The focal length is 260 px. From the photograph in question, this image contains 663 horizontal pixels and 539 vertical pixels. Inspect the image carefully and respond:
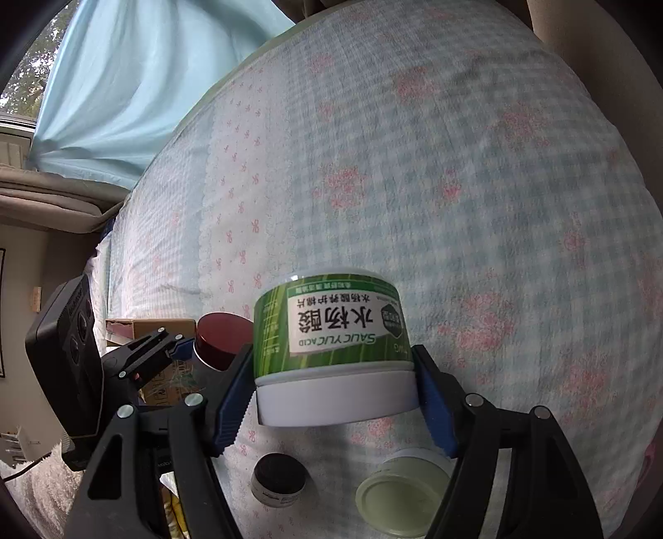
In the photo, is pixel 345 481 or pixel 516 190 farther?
pixel 345 481

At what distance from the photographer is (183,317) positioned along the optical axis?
35.4cm

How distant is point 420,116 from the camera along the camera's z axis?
170 millimetres

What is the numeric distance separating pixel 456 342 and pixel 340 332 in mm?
108

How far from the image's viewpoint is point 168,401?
0.268m

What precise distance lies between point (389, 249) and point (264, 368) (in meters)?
0.131

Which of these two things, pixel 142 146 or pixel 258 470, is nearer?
pixel 258 470

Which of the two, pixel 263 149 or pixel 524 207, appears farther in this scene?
pixel 263 149

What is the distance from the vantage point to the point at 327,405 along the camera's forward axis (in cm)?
7.1

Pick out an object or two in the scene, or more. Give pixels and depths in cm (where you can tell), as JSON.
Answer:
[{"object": "white lid", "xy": [338, 401], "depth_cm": 7.2}, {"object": "red-lidded jar", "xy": [223, 339], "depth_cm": 15.9}, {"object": "light blue curtain", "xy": [124, 83]}]

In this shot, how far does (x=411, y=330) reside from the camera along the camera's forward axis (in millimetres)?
170

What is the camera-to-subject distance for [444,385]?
0.081 m

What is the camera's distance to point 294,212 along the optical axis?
0.775 ft

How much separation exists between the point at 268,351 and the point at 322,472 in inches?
7.91

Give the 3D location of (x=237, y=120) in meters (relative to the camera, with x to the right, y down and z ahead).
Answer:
(-0.149, -0.260, 0.321)

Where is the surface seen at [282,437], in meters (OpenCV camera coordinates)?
(-0.053, 0.164, 0.234)

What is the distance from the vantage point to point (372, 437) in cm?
17.9

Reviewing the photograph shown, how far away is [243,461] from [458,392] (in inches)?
12.46
